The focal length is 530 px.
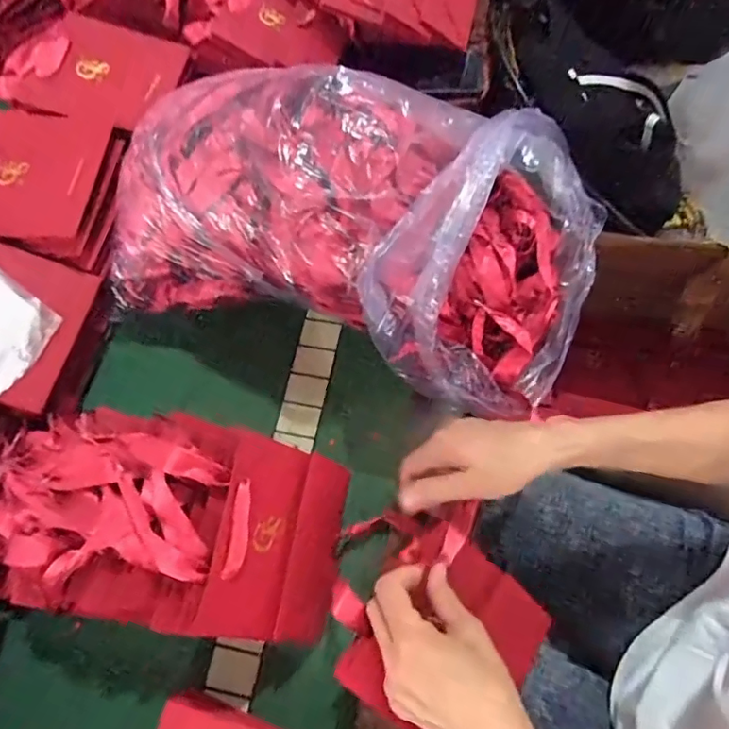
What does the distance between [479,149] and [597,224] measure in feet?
0.591

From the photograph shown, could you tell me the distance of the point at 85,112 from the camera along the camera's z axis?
54.6cm

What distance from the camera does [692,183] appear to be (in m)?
1.187

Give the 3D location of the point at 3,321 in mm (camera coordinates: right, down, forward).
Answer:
(-320, -38, 471)

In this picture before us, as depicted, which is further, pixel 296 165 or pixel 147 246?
pixel 147 246

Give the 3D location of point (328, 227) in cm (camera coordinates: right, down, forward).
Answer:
(-2.8, -10.6, 40.9)

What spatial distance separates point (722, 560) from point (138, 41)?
32.31 inches

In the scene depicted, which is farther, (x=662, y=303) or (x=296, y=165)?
(x=662, y=303)

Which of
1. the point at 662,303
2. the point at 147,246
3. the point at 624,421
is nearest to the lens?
the point at 624,421

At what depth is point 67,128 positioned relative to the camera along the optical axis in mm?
531

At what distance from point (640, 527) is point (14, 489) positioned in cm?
56.3

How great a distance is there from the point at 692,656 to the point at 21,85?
2.740 feet

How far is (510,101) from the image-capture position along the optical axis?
684 mm

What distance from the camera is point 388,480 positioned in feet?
1.655

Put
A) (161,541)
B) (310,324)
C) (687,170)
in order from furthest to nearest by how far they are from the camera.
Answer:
(687,170), (310,324), (161,541)

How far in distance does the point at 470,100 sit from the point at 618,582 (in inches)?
22.94

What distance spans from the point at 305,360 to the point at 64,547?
26.1 centimetres

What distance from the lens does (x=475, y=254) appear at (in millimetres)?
474

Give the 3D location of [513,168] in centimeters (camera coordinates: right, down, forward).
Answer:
(12.9, -17.0, 46.3)

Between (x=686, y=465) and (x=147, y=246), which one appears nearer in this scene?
(x=686, y=465)

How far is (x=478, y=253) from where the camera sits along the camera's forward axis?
47.4cm

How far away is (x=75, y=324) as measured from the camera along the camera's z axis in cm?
49.2

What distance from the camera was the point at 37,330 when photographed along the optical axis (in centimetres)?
47.7
